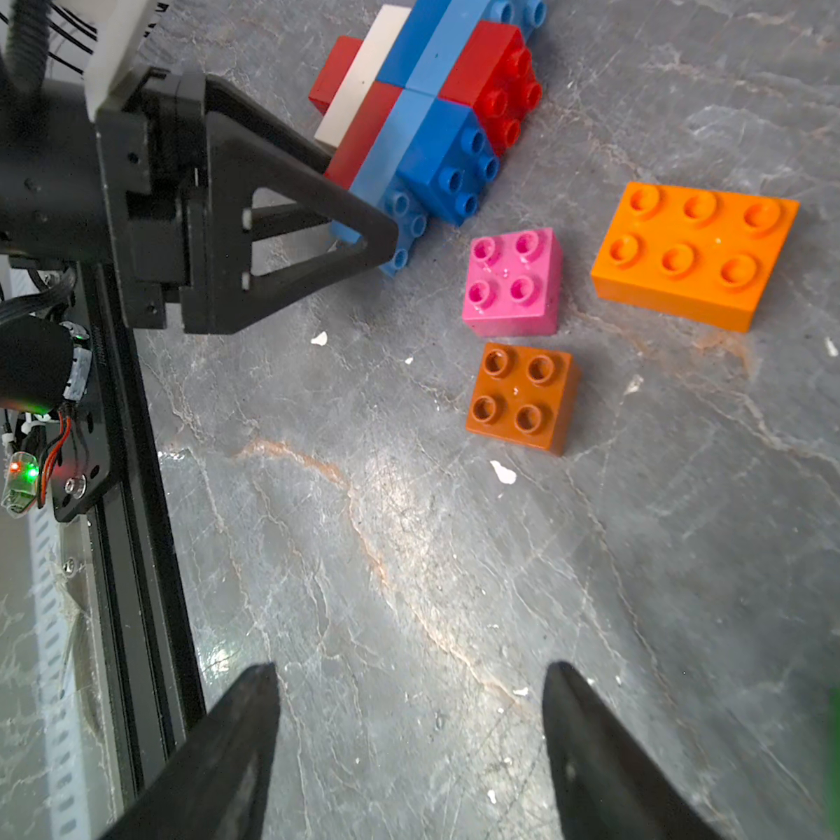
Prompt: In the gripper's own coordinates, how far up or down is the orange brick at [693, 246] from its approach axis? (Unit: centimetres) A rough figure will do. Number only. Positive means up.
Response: 7

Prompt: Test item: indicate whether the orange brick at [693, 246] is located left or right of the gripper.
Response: right

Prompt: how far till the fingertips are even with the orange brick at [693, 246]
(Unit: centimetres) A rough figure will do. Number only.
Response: 9

